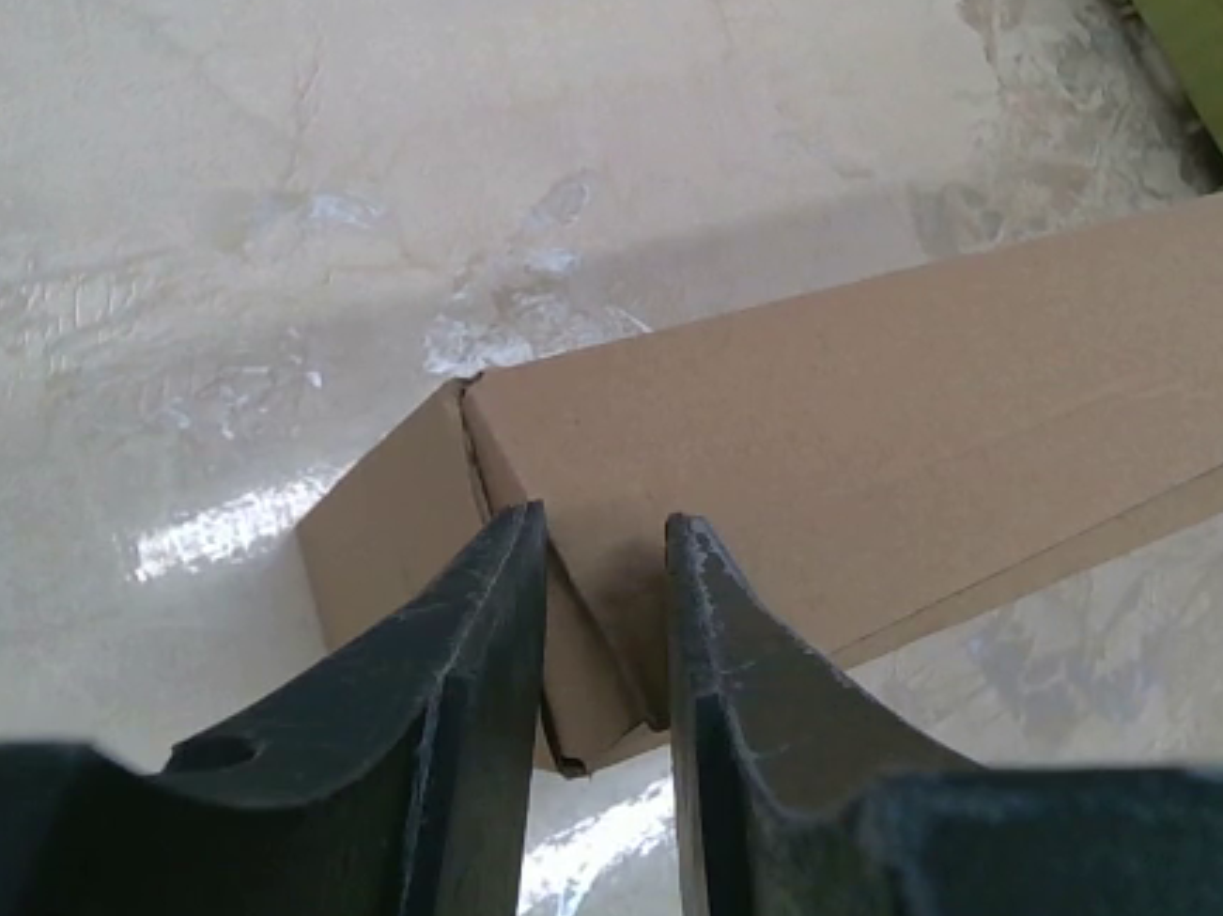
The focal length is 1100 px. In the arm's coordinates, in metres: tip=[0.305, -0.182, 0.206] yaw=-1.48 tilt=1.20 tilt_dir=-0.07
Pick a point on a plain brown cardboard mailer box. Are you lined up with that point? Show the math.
Plain brown cardboard mailer box: at (987, 404)
Spot straight below the gripper: (590, 539)
Gap right in the image ≈ 0.073 m
Gap up in the image ≈ 0.029 m
Image right, in the arm's axes = (cos(yaw), sin(yaw)) = (cos(-1.48), sin(-1.48)) = (0.091, -0.996)
Image up, in the arm's axes = (-sin(yaw), cos(yaw)) = (0.996, 0.091)
Move = gap right · image right + gap up · image up = 0.073 · (0.091, -0.996) + 0.029 · (0.996, 0.091) = (0.036, -0.070) m
Goal = tip + move = (0.305, -0.182) + (0.036, -0.070) = (0.341, -0.252) m
Length of the move = √(0.036² + (-0.070)²) = 0.079 m
Lined up (within 0.02 m)? 0.079 ≥ 0.02, so no
